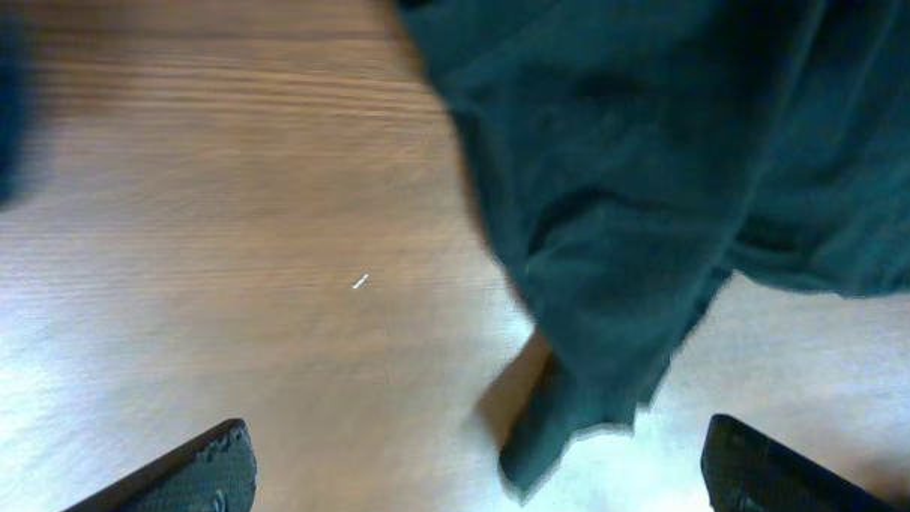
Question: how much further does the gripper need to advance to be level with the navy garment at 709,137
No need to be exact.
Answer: about 12 cm

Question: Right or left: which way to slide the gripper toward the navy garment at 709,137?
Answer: right

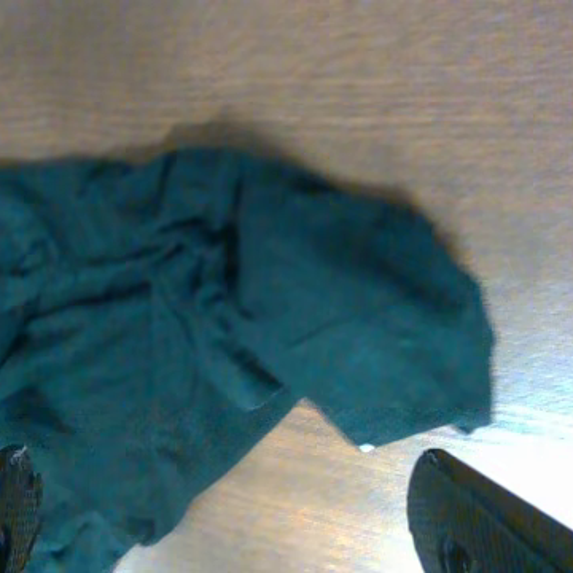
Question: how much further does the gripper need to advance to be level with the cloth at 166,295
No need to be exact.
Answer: about 24 cm

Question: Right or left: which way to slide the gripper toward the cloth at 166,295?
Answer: left

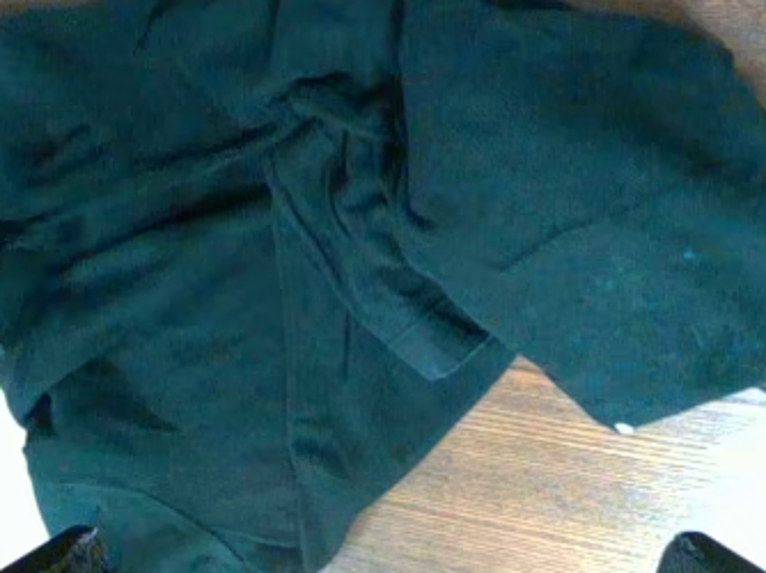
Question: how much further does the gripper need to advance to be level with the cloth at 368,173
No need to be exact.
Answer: about 21 cm

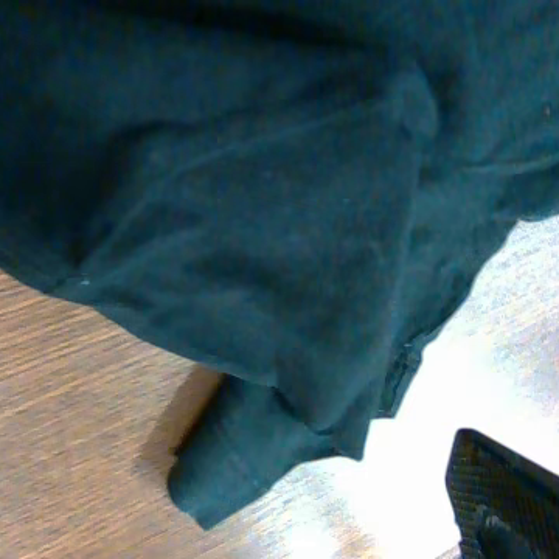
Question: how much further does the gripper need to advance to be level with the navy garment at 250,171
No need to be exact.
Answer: about 6 cm

